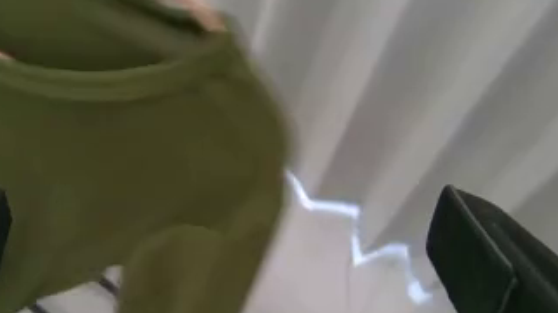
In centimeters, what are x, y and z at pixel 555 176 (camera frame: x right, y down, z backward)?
(49.7, 4.1, -112.8)

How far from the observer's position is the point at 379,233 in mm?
1386

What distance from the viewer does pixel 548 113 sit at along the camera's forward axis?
3.557 ft

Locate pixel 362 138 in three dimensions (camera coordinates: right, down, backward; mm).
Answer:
(180, -38, -1324)

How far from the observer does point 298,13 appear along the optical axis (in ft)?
4.017

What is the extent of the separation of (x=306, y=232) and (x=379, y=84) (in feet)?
1.383

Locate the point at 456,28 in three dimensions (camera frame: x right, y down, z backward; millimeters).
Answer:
(307, -223, -1097)

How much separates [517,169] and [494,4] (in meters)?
0.317

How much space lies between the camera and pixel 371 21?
1161 millimetres

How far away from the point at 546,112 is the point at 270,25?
21.87 inches

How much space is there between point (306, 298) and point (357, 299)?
124mm

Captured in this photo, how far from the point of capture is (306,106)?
137.0cm

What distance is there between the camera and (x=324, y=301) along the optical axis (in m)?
1.327

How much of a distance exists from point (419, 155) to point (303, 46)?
33.7 cm

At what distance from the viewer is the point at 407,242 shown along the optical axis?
1.416 metres

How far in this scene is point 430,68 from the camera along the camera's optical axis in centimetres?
116.1

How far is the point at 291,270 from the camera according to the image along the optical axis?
53.36 inches

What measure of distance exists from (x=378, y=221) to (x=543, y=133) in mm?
412
